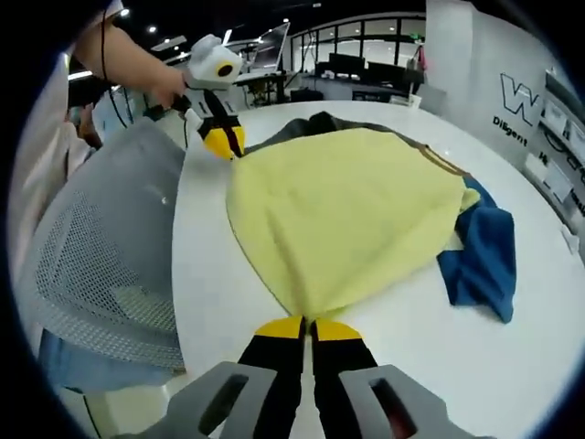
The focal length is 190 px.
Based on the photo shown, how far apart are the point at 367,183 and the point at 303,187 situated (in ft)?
0.28

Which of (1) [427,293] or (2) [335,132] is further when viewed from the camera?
(2) [335,132]

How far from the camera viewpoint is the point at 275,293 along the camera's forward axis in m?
0.15

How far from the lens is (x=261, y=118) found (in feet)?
1.58

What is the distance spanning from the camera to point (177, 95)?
8.00 inches

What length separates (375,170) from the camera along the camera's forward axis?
0.26 metres

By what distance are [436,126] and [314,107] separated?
0.49 m

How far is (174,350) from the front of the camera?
4.31 inches

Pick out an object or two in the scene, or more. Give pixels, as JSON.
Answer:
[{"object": "blue sleeve", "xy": [485, 256]}, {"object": "chair", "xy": [101, 265]}]

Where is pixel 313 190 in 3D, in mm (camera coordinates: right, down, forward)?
(12, -44, 221)

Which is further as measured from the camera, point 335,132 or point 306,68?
point 306,68

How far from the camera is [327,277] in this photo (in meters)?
0.15

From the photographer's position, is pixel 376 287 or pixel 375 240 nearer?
pixel 376 287

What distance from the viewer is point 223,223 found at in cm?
20.0

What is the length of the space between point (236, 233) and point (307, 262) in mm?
83

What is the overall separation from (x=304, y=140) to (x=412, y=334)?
28.5cm

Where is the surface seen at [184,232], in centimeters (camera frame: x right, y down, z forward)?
(-13.6, 0.4, 19.2)

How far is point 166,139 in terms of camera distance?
30.9 cm
